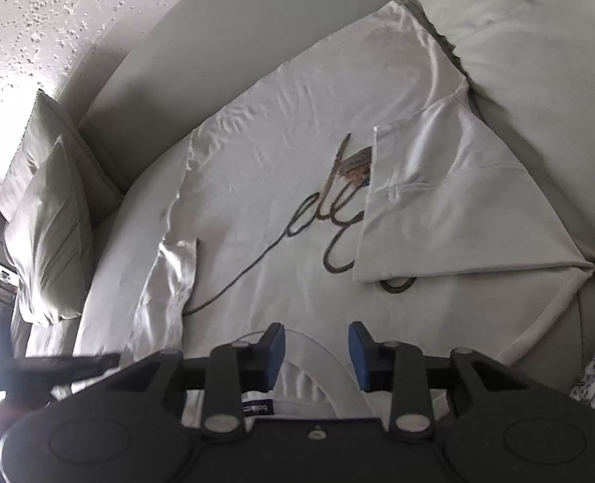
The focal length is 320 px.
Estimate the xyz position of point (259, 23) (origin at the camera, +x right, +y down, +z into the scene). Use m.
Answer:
(-0.077, -0.414, 0.523)

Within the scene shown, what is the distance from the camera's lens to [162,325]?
0.34 metres

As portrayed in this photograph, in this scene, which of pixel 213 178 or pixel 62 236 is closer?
pixel 213 178

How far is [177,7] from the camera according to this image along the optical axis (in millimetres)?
532

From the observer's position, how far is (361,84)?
34.4 centimetres

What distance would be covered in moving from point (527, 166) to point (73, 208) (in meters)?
0.94

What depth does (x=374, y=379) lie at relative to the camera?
0.09m

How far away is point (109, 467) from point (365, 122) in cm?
31.6

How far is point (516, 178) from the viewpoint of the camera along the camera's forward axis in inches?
6.69

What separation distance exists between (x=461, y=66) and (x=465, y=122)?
0.12m

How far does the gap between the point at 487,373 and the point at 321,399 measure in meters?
0.11

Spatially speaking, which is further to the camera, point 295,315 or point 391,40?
point 391,40

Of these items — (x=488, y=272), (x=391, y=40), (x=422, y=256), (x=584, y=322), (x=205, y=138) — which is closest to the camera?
(x=584, y=322)

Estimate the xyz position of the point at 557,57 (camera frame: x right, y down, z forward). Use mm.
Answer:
(195, -146, 162)

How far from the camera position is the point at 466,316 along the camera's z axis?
0.15 m

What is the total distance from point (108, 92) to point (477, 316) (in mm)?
925

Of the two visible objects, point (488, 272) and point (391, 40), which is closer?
point (488, 272)

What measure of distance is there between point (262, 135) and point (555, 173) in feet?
1.18

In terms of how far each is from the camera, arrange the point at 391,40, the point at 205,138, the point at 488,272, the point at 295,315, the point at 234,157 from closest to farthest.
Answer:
the point at 488,272
the point at 295,315
the point at 391,40
the point at 234,157
the point at 205,138

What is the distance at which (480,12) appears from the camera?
24.6 cm

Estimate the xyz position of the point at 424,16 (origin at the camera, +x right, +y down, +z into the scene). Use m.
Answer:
(0.179, -0.334, 0.374)

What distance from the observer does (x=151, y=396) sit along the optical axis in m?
0.06

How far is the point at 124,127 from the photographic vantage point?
755mm
